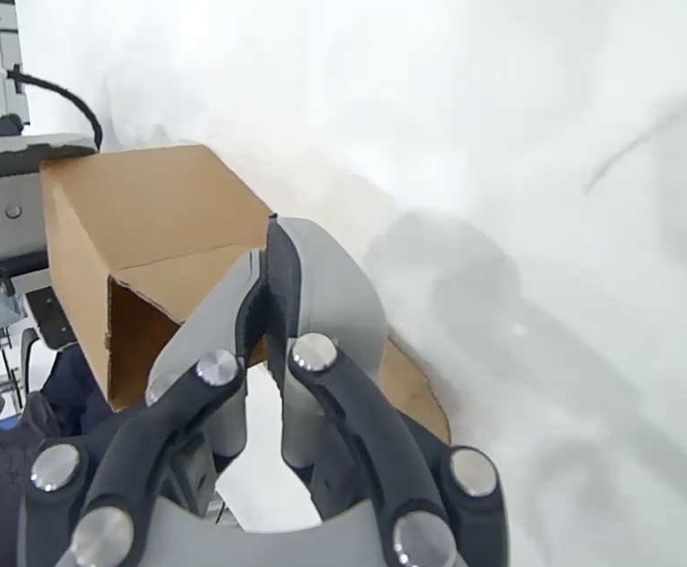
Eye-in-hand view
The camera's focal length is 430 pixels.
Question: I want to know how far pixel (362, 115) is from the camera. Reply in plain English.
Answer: I'd say 137 millimeters.

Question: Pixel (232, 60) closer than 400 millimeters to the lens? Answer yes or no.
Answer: Yes.

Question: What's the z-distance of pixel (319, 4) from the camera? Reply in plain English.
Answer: 136 millimeters, roughly.

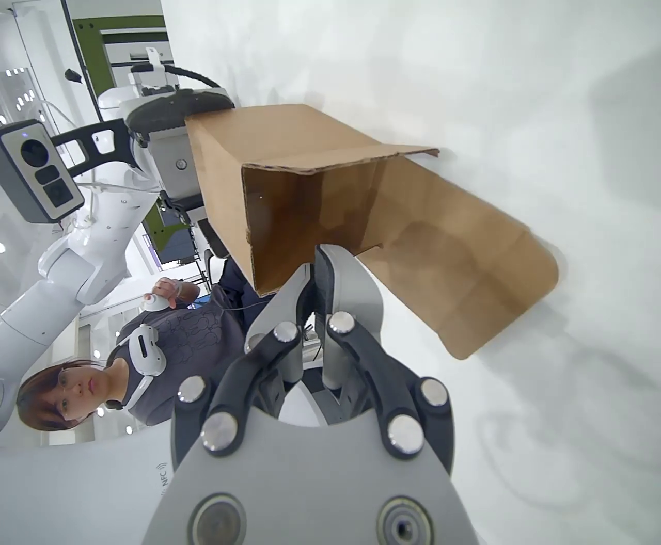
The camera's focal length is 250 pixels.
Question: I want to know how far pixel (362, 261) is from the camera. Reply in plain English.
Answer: I'd say 179 millimeters.

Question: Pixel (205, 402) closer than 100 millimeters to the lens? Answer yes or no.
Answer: Yes.

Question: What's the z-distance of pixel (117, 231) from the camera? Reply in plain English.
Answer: 354 millimeters, roughly.

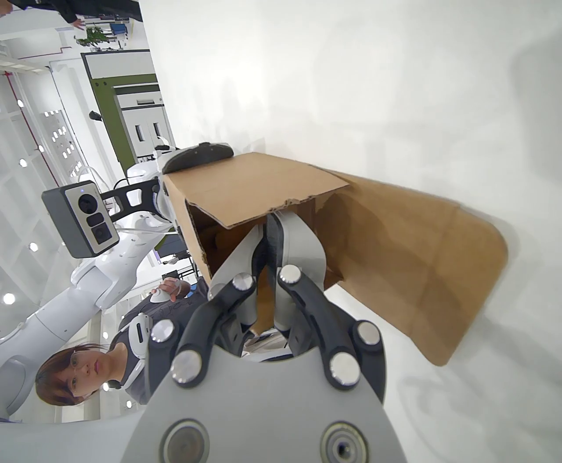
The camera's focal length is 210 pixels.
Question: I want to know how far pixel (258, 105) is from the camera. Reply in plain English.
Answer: I'd say 156 millimeters.

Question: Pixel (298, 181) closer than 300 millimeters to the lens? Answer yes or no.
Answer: Yes.

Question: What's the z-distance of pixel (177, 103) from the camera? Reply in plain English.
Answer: 384 millimeters, roughly.

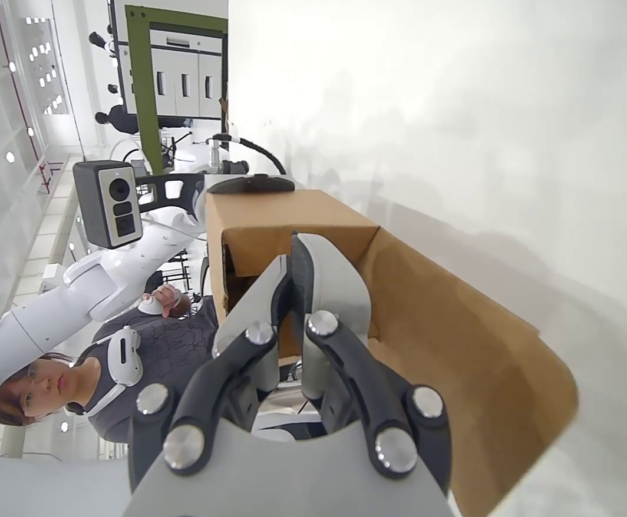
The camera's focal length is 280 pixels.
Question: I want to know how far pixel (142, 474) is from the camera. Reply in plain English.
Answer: I'd say 55 millimeters.

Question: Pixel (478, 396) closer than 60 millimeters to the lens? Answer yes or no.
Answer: No.

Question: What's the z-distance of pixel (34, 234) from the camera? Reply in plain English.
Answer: 5108 millimeters, roughly.

